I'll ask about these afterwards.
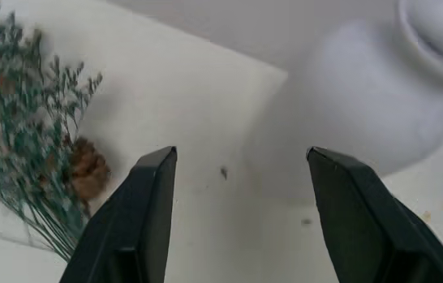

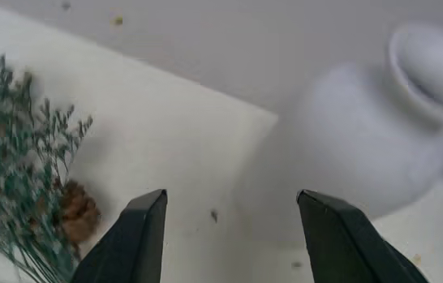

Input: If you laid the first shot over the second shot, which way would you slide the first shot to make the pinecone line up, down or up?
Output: Down
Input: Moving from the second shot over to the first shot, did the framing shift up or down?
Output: Down
